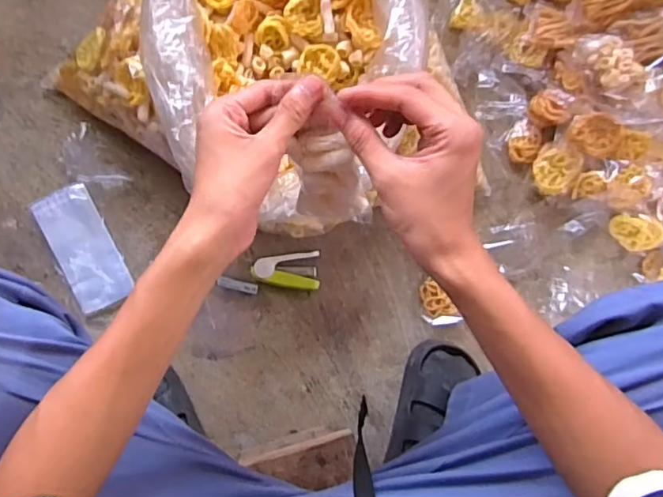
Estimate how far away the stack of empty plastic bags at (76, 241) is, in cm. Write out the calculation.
Edges: (54, 192), (114, 307)
True span: about 16.3 cm
Span in pixels = sqrt((114 - 54)^2 + (307 - 192)^2) = 130 px
Focal length: about 560 px
Distance = focal length * true span / span in pixels = 560 * 16.3 / 130 = 70.2 cm
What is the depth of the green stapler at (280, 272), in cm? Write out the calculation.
Edges: (250, 272), (317, 271)
True span: about 8.5 cm
Span in pixels = sqrt((317 - 250)^2 + (272 - 271)^2) = 67 px
Distance = focal length * true span / span in pixels = 560 * 8.5 / 67 = 71.0 cm
